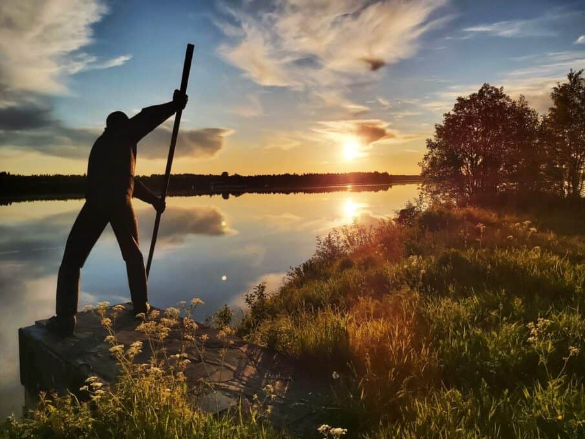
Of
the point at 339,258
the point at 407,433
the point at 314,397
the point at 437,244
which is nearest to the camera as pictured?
the point at 407,433

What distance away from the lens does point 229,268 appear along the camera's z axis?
17.4 metres

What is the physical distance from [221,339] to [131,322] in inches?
60.0

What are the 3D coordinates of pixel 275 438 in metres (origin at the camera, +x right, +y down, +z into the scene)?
(-0.12, 1.59, 2.86)

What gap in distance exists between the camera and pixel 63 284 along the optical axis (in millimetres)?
5320

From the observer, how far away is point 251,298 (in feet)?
33.3

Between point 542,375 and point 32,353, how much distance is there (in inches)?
243

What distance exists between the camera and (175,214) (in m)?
41.1

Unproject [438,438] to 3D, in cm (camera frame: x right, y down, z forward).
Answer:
(107, 160, 288)

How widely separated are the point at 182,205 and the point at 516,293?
54607 mm

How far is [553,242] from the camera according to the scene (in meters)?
9.23

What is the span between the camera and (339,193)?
77.7 metres

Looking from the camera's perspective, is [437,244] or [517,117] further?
[517,117]

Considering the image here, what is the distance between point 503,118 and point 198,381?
94.9 ft

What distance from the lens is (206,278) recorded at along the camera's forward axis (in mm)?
15578

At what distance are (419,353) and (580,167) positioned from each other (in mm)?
33948

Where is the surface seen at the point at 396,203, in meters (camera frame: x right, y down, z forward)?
(12.85, -1.92, 48.62)

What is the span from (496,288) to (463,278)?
0.80m

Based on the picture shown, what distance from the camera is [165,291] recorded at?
45.1 feet

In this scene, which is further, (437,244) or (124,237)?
(437,244)

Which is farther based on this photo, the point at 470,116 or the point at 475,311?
the point at 470,116

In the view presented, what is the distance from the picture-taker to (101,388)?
3.70m

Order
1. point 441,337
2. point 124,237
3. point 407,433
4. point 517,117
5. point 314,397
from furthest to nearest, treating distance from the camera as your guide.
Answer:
1. point 517,117
2. point 124,237
3. point 441,337
4. point 314,397
5. point 407,433
